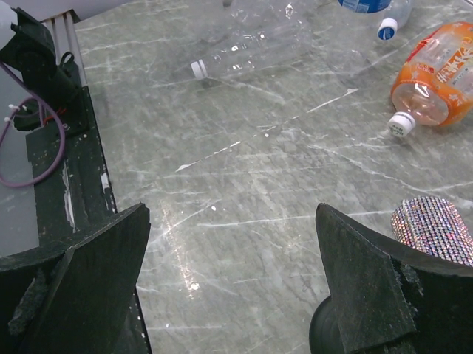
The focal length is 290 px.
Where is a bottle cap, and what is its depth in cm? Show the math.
Location: (197, 66)
Endpoints: (196, 61), (202, 79)
Span in the image = sqrt((202 - 196)^2 + (79 - 61)^2) = 19 px
Actual span: about 3.1 cm
Distance from the camera = focal length * actual span / span in the image = 290 * 3.1 / 19 = 47.3 cm
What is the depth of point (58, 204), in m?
0.445
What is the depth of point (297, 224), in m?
0.385
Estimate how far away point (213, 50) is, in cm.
56.7
